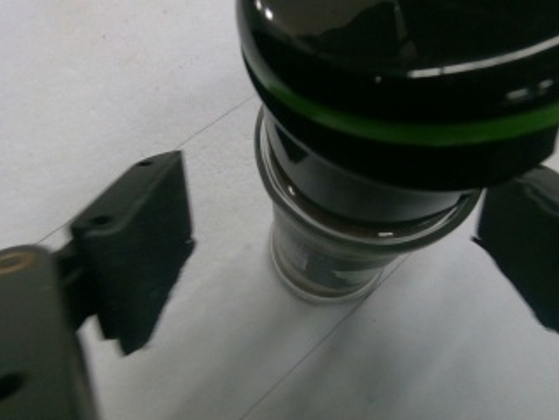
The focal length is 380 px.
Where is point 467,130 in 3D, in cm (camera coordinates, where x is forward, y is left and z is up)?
(3.4, -1.8, 0.8)

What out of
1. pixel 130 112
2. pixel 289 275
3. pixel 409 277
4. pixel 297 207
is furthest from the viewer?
pixel 130 112

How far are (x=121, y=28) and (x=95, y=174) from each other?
7.3 cm

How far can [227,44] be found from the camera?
0.574ft

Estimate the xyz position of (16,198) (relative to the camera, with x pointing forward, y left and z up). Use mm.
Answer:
(150, 97, 4)

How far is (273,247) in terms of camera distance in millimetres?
120

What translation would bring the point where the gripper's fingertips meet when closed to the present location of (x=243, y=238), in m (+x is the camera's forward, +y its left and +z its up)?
(0.035, 0.027, -0.015)

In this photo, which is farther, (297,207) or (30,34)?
(30,34)

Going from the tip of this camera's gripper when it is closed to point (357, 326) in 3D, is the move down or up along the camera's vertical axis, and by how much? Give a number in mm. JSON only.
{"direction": "down", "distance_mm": 45}

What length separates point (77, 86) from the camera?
0.168 meters

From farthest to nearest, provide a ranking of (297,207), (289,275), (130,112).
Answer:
(130,112) → (289,275) → (297,207)

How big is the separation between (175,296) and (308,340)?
4.8 centimetres

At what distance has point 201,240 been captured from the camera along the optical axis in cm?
14.2

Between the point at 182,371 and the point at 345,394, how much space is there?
54mm

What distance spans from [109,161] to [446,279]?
0.137m

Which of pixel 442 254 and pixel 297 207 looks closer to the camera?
pixel 297 207

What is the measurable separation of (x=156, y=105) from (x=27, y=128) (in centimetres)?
5.1

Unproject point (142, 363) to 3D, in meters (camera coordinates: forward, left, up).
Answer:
(0.127, 0.044, -0.050)

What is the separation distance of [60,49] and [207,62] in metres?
0.064

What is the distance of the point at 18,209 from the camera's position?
0.485ft

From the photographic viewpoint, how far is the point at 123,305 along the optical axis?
2.44 inches

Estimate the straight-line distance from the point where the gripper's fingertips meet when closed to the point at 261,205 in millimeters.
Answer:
45

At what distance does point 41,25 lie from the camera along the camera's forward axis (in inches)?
7.08

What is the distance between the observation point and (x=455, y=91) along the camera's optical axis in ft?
0.108

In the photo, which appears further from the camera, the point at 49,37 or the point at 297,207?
the point at 49,37

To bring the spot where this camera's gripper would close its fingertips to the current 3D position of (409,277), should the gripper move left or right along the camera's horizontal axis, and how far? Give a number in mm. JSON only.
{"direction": "right", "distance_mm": 33}

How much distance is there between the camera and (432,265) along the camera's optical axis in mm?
136
